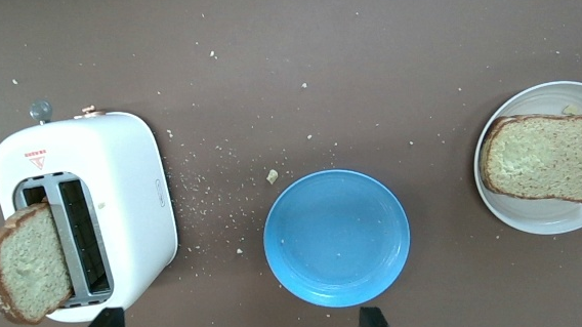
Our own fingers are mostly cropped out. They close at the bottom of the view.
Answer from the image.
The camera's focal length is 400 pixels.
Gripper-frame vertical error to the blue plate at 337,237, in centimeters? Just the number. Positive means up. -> -7.3
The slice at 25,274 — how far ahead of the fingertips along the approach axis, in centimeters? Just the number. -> 21.4
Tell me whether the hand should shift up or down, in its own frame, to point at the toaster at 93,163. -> up
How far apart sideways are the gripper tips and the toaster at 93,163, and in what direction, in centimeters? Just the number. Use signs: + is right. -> -17.0
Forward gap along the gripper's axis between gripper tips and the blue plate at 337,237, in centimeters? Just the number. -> 39.0
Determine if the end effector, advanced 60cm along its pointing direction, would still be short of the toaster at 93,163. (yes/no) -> no
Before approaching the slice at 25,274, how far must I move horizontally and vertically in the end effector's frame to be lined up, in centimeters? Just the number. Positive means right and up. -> (-22.8, -6.3)
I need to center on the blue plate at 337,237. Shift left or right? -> right
